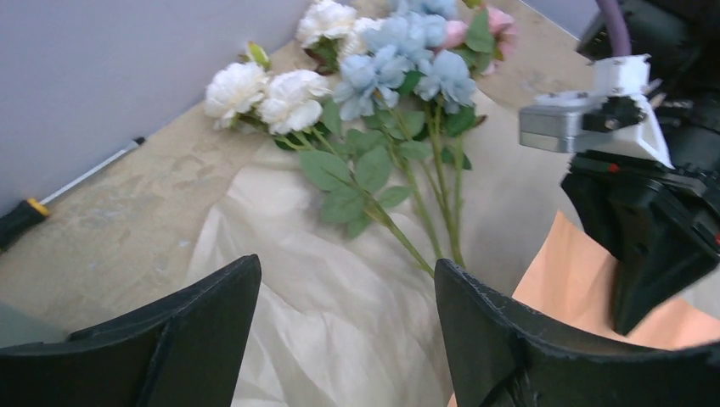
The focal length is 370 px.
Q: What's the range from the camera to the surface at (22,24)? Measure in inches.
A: 8.9
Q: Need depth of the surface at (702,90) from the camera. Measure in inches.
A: 8.5
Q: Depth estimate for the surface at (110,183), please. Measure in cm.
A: 33.0
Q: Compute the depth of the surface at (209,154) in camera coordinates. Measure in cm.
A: 36.0
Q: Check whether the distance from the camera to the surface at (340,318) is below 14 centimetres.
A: No.
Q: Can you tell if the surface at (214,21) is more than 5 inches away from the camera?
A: Yes.
